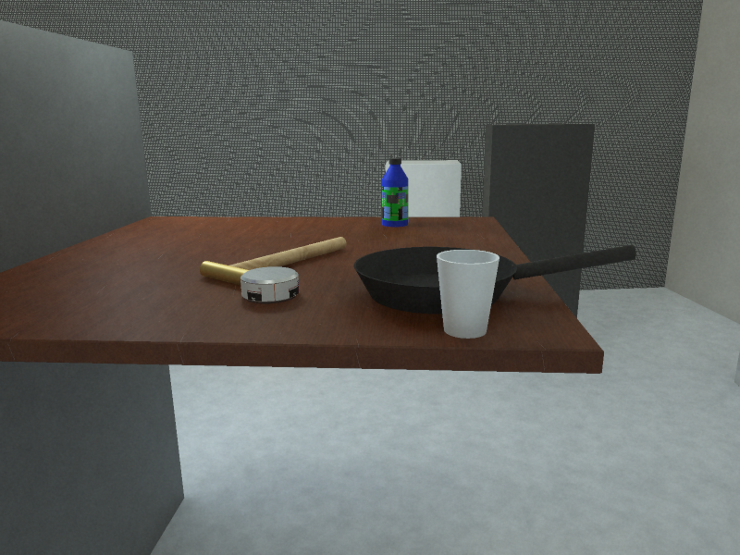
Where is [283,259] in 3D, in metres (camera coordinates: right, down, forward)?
(-0.154, -0.032, 1.006)

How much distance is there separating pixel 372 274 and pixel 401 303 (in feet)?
0.446

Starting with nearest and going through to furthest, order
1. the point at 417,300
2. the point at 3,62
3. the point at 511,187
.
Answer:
the point at 417,300 → the point at 3,62 → the point at 511,187

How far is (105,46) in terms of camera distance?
1.340 meters

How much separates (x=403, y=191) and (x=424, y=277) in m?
0.487

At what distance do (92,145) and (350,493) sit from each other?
4.189ft

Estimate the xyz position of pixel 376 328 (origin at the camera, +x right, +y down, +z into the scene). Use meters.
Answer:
(0.008, 0.065, 0.713)

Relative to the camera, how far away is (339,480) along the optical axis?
1.909 m

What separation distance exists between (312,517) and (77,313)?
46.92 inches

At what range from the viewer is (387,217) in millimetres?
1381

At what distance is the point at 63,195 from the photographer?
1182 mm

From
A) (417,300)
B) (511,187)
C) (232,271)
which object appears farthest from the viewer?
(511,187)

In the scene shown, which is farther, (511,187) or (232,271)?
(511,187)

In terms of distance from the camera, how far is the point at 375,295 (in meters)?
0.803

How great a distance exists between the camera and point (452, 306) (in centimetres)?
67.1

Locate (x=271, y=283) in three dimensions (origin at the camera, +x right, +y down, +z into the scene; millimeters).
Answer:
(-140, 9, 804)

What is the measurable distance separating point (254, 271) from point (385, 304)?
0.685 ft

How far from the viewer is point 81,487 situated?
1258 mm

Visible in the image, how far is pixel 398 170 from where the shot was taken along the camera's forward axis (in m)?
1.357

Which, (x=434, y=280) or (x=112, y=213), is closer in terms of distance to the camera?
(x=434, y=280)

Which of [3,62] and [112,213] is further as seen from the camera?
[112,213]

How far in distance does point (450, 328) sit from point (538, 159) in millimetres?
2225

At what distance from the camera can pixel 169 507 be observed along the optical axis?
5.642 ft
